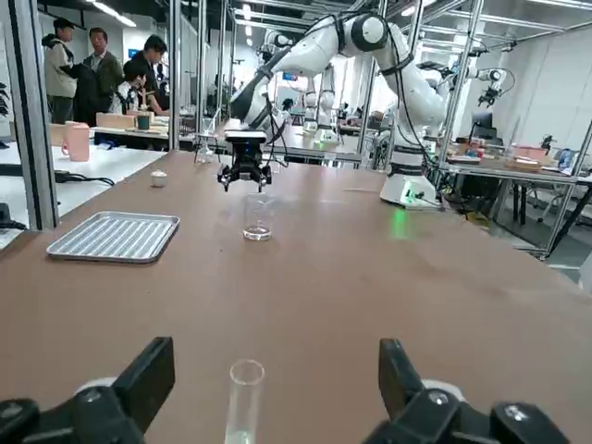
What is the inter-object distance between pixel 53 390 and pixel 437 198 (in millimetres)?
1288

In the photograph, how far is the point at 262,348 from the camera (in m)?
0.48

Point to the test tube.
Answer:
[245,407]

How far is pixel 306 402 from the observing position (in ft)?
1.32

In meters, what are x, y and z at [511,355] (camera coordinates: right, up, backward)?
(0.316, -0.190, -0.526)

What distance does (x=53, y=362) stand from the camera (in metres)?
0.42

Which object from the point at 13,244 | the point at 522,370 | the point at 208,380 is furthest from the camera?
the point at 13,244

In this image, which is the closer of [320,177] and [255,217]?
[255,217]

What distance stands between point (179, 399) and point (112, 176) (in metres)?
1.10

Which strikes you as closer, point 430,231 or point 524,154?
point 430,231

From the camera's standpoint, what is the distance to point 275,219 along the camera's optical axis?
0.99 meters

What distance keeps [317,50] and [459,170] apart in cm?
209.0

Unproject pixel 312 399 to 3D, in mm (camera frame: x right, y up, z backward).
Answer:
(17, -197, -409)

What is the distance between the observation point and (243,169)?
35.07 inches

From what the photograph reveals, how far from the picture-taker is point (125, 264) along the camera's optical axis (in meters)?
0.66

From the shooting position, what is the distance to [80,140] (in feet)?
4.81

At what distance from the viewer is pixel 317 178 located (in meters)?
1.58

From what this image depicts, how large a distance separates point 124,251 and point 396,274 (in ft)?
1.80
